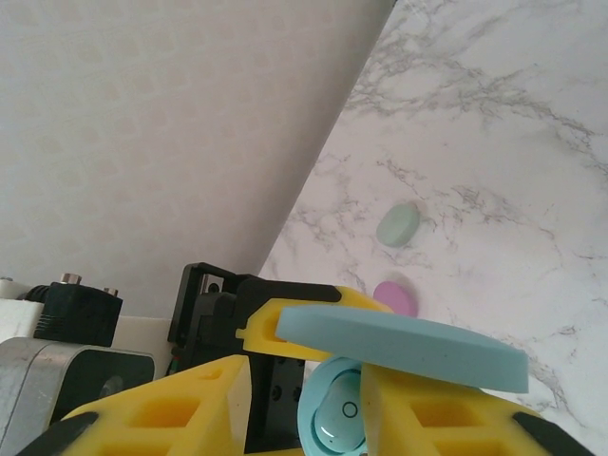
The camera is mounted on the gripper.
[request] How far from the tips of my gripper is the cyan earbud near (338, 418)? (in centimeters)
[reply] The cyan earbud near (338, 418) is 2.6 cm away.
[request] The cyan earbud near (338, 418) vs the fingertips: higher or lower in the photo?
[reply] The cyan earbud near (338, 418) is lower in the photo.
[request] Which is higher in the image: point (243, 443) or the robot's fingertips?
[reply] The robot's fingertips are higher in the image.
